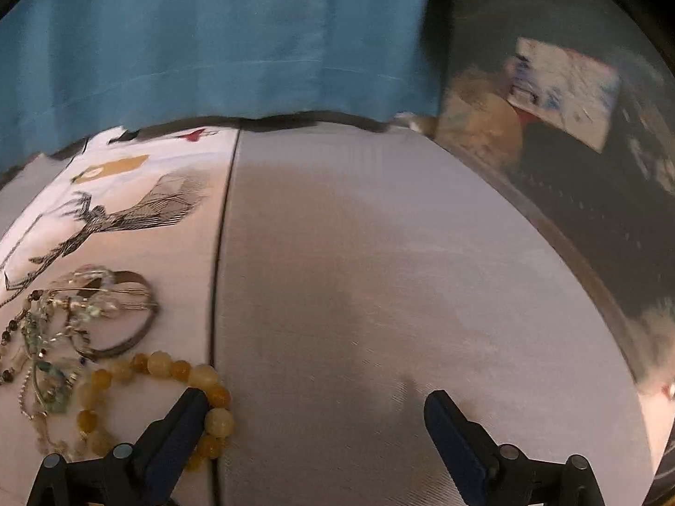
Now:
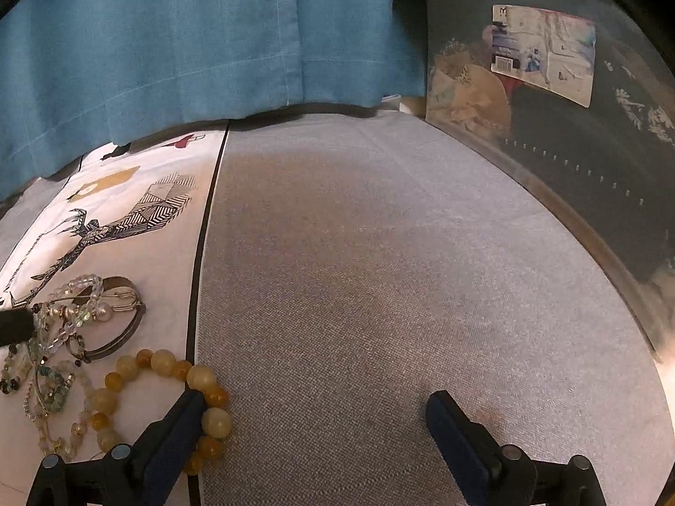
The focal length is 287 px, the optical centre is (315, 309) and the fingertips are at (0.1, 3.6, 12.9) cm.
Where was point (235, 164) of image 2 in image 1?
[251, 165]
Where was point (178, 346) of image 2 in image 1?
[196, 351]
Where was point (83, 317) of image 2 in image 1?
[91, 312]
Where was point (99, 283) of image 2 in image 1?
[109, 277]
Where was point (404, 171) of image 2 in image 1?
[415, 191]
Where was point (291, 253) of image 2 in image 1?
[306, 263]
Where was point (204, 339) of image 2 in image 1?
[222, 347]
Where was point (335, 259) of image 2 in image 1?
[349, 272]
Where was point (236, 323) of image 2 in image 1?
[246, 328]
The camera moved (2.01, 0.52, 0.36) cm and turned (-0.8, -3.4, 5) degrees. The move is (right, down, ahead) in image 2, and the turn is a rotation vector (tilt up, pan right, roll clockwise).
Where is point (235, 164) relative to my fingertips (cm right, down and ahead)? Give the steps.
In image 1: (251, 165)
Lens distortion: too large to triangulate
Depth ≈ 28.1 cm
Right of the camera ≈ -8.9 cm
Down from the camera ≈ -16.3 cm
Offset = (right, down, depth) - fingertips = (-8.9, -16.3, 28.1) - (0.1, 3.6, 12.9) = (-9.0, -19.9, 15.2) cm
Is that point where the fingertips would close? no
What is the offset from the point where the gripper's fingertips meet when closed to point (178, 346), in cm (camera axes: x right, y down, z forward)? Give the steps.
In image 1: (196, 351)
Lens distortion: too large to triangulate
Depth ≈ 13.6 cm
Right of the camera ≈ -7.1 cm
Down from the camera ≈ 1.9 cm
Offset = (right, down, depth) - fingertips = (-7.1, 1.9, 13.6) - (0.1, 3.6, 12.9) = (-7.2, -1.7, 0.7) cm
Is that point where the fingertips would close? no
